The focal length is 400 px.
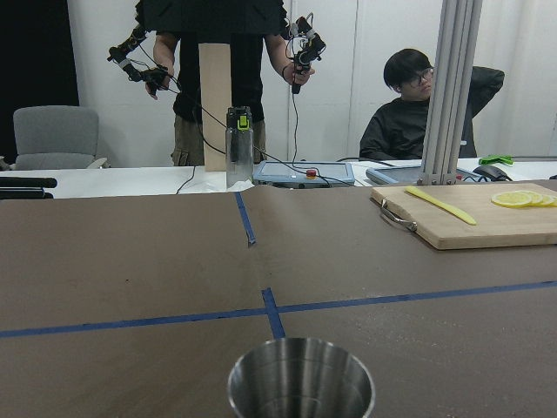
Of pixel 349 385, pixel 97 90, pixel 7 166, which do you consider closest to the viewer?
pixel 349 385

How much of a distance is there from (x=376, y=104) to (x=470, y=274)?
248.5cm

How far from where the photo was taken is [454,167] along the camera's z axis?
790 mm

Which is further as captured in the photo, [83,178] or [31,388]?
[83,178]

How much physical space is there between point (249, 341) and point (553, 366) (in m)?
0.24

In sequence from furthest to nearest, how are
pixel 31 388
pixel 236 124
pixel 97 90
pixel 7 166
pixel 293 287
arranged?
pixel 97 90, pixel 7 166, pixel 236 124, pixel 293 287, pixel 31 388

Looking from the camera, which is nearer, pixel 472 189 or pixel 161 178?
pixel 472 189

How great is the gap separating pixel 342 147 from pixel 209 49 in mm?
1721

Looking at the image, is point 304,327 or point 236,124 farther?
point 236,124

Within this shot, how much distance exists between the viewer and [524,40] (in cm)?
244.7

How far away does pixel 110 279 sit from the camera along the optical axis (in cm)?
43.8

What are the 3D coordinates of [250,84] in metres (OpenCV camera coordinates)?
(-0.117, -0.513, 1.643)

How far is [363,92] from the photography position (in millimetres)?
2720

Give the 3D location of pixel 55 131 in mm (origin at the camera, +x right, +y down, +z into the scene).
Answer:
(-1192, -423, 2154)

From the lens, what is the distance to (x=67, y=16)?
2169mm

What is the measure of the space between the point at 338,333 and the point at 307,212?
315mm

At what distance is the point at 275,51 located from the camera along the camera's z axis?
62.27 inches

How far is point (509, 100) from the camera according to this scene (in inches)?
101.80

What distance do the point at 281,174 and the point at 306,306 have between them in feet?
2.73

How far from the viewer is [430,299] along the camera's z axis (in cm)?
40.7

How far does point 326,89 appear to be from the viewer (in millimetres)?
2665

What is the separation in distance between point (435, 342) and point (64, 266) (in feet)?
1.31

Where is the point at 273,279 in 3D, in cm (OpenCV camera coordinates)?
(-0.6, 7.4, 44.2)
